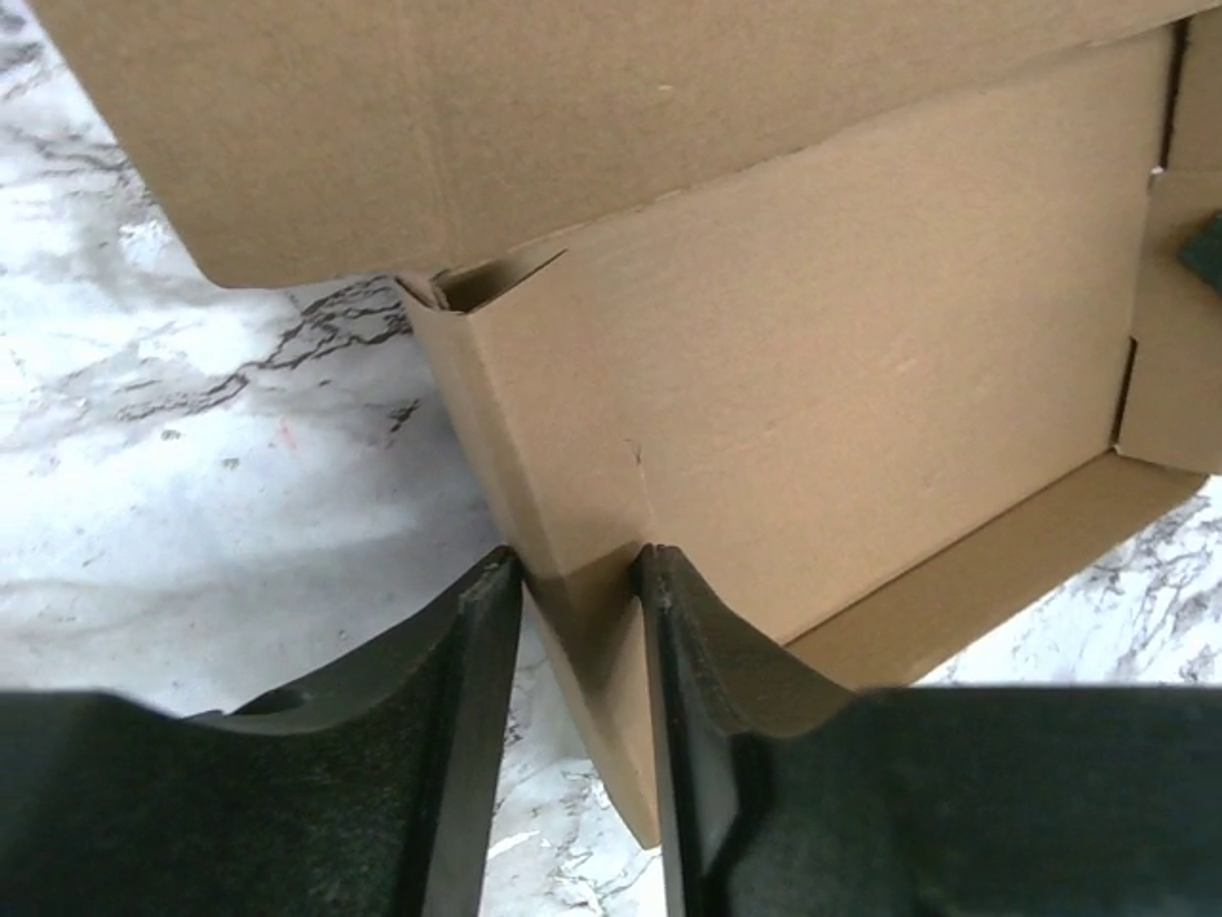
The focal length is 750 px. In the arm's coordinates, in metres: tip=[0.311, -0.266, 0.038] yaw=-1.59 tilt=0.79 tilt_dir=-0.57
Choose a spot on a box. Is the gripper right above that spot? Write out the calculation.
Box: at (898, 367)
Spot straight below the gripper: (581, 561)
Error right in the image ≈ 0.089 m
Error up in the image ≈ 0.034 m
Image right, in the arm's axes = (cos(yaw), sin(yaw)) = (cos(-1.59), sin(-1.59)) = (-0.019, -1.000)
Image up, in the arm's axes = (-sin(yaw), cos(yaw)) = (1.000, -0.019)
Move = error right × image right + error up × image up = 0.089 × (-0.019, -1.000) + 0.034 × (1.000, -0.019) = (0.032, -0.090) m
Goal = tip + move = (0.311, -0.266) + (0.032, -0.090) = (0.343, -0.356) m
Length of the move = √(0.032² + (-0.090)²) = 0.096 m
Lined up (within 0.02 m)? 0.096 ≥ 0.02, so no
